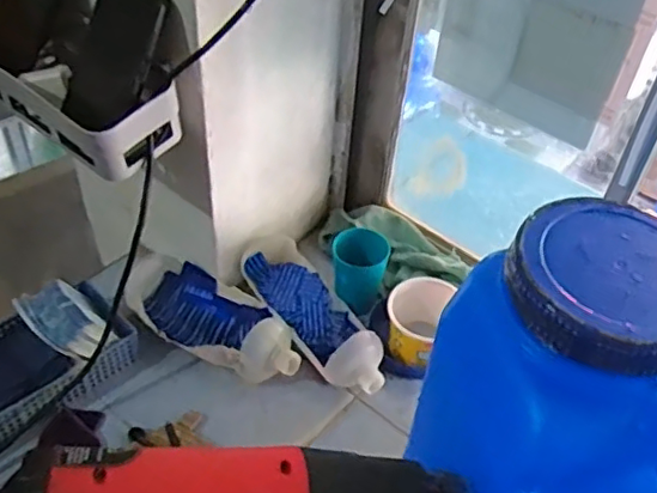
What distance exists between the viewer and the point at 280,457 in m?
0.38

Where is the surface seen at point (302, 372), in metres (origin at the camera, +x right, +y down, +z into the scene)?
(-0.031, 0.148, 0.801)

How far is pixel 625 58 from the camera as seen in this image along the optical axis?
640mm

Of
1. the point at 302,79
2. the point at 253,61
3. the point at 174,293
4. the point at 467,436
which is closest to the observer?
the point at 467,436

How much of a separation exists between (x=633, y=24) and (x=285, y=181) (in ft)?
1.45

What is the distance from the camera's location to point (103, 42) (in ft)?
2.11

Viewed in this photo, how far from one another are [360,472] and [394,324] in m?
0.42

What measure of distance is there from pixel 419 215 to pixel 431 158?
0.345 feet

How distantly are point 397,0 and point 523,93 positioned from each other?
0.576ft

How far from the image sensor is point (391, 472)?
0.40 metres

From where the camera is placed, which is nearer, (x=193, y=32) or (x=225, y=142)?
(x=193, y=32)

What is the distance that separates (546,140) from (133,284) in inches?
20.18

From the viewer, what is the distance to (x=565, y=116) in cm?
71.5

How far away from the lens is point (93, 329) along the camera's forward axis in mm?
758

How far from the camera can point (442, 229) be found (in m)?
0.93

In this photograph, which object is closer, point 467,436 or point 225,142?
point 467,436

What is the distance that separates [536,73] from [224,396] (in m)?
0.50

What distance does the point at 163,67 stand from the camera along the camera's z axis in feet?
2.16

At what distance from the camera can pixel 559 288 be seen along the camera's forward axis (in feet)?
1.22

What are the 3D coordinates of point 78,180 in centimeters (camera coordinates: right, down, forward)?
(-36.7, -9.8, 101.5)

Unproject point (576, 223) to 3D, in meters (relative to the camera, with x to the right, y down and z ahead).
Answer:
(0.151, -0.014, 0.410)

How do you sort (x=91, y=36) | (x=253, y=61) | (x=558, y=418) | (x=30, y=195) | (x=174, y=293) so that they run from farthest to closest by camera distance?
(x=30, y=195) → (x=174, y=293) → (x=253, y=61) → (x=91, y=36) → (x=558, y=418)

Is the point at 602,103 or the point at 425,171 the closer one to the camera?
the point at 602,103
